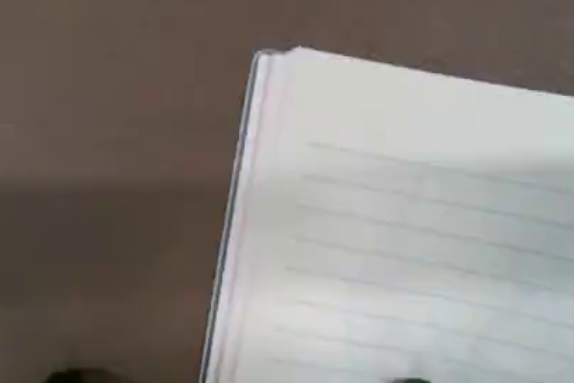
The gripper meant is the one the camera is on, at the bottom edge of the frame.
What does the arm have to do, in the gripper's frame, to bring its fingertips to the notebook?
6.7 centimetres to the right, 4.3 centimetres up and 1.6 centimetres back from the fingertips.
